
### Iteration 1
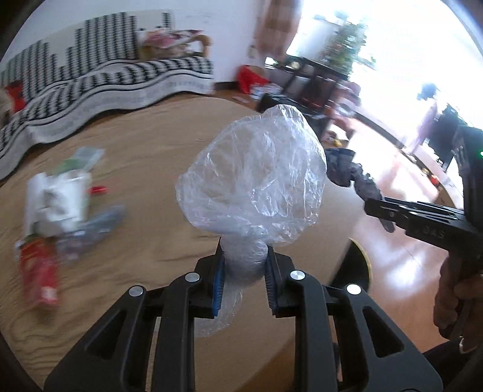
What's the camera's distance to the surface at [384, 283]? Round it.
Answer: 63 centimetres
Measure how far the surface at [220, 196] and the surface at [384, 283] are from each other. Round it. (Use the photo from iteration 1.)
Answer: 98 centimetres
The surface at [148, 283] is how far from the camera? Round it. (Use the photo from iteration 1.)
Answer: 15 centimetres

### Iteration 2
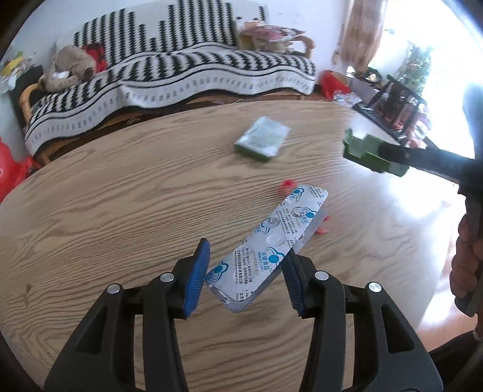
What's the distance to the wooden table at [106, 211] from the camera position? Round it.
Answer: 19 centimetres
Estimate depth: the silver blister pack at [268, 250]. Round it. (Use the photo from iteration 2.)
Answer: 10 centimetres
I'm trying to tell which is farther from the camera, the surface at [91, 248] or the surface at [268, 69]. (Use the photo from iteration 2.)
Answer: The surface at [268, 69]

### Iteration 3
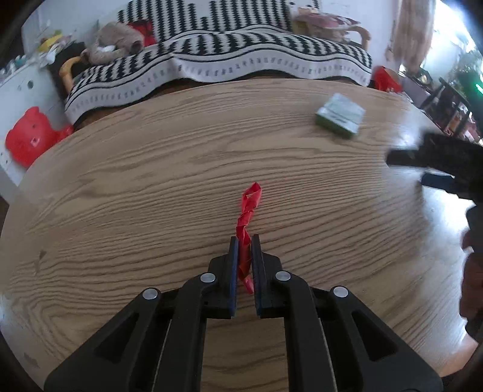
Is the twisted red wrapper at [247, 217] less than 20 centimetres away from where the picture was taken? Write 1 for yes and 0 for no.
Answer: 1
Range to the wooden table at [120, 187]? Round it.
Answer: 17 centimetres
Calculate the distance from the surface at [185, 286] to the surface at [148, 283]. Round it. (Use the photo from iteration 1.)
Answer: 12 centimetres

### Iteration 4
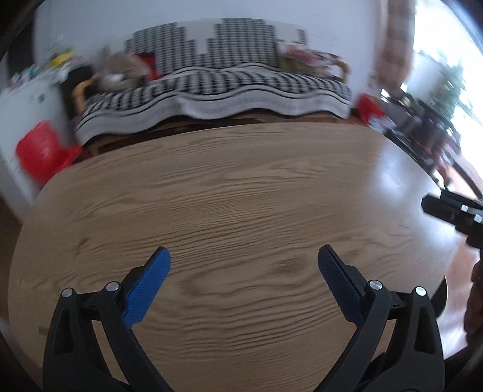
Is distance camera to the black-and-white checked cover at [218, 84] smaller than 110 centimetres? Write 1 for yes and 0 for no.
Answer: 1
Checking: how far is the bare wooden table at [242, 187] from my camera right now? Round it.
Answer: 30 centimetres
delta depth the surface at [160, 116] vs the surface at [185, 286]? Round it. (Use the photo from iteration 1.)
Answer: 31 centimetres
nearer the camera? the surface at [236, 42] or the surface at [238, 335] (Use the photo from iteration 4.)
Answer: The surface at [238, 335]
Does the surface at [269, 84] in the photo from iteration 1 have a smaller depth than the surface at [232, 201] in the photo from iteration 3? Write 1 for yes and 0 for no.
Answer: 0
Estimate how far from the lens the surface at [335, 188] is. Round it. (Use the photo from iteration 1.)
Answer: 31 centimetres
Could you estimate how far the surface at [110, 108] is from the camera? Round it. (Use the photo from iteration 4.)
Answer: 69 centimetres
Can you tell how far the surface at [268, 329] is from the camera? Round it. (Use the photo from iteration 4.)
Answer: 16 centimetres
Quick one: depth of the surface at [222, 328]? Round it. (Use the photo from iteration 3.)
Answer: 10 centimetres
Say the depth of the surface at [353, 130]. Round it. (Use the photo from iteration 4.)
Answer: 50 centimetres
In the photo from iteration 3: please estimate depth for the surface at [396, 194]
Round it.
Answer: 15 centimetres
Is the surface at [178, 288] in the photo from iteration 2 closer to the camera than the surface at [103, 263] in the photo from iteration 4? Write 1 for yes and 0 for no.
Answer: 1
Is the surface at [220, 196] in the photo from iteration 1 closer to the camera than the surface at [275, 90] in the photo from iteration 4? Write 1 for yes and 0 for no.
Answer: 1
